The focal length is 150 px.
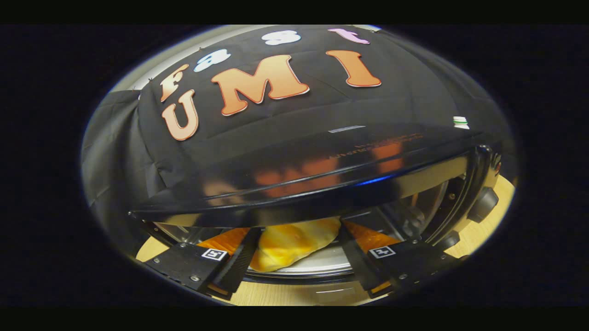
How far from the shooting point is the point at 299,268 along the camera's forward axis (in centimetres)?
11.7

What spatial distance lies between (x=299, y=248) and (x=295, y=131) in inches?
20.27

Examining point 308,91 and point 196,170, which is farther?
point 196,170

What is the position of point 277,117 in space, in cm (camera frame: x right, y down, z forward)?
(-8.2, -23.7, 54.2)

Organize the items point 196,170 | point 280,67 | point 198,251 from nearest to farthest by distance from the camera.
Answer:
point 198,251, point 280,67, point 196,170

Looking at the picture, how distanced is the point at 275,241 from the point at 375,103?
0.635 metres

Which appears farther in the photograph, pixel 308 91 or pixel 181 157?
pixel 181 157

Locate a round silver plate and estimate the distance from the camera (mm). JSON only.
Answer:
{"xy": [317, 266], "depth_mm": 114}

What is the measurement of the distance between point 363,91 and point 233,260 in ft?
2.184

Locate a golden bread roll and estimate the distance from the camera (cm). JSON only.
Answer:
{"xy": [294, 246], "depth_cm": 11.6}

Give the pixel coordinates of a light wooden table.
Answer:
[479,234]

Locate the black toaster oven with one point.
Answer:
(294,156)

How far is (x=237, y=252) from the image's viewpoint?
0.277 ft

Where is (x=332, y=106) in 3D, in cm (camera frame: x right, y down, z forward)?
(13.0, -28.4, 51.6)

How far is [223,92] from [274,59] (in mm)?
260

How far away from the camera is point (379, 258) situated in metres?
0.063

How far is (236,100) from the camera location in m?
0.508

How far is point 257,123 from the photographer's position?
0.552 meters

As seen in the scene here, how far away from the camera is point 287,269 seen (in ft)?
0.387

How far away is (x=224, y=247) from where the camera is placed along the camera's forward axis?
8.7 cm

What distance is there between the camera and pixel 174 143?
1.915ft
